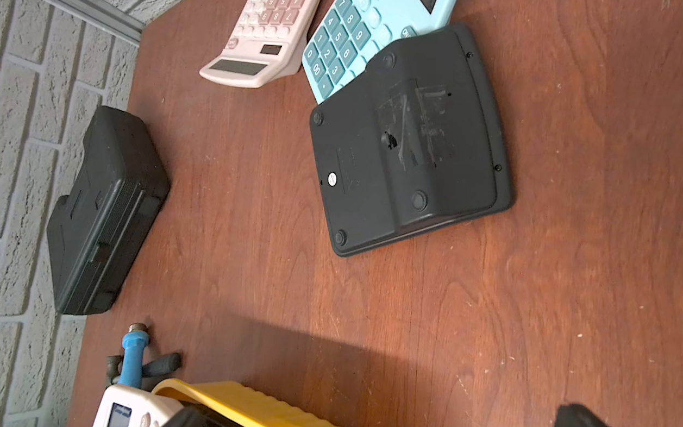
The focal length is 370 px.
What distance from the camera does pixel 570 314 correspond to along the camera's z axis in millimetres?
182

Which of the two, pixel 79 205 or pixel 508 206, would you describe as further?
pixel 79 205

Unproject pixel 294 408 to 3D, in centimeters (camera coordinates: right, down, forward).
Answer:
(-3.4, 14.0, 28.6)

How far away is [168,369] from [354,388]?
0.257m

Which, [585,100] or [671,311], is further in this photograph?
[585,100]

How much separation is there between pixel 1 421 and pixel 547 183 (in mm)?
854

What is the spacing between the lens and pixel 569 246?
18.8 centimetres

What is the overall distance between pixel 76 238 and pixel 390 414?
497mm

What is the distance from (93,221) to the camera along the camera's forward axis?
1.664 feet

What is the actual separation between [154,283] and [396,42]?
429 millimetres

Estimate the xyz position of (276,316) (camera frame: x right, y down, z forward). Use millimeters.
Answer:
(-57, 87, 337)

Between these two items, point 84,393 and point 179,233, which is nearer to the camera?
point 179,233

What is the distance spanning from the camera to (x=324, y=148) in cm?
29.8

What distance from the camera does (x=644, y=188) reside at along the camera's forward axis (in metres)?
0.169

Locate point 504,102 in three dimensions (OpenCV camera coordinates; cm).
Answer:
(10.7, -6.7, 22.9)

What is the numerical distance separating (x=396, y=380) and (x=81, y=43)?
31.60 inches

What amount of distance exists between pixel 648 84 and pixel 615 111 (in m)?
0.019

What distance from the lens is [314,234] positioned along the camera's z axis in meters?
0.324

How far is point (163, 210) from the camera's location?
1.719ft

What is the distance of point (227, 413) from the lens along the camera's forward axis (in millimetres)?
251

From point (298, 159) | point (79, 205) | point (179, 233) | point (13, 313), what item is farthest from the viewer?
point (13, 313)

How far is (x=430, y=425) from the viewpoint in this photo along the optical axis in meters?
0.223

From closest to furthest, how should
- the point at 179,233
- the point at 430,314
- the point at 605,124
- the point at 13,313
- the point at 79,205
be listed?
the point at 605,124 < the point at 430,314 < the point at 179,233 < the point at 79,205 < the point at 13,313
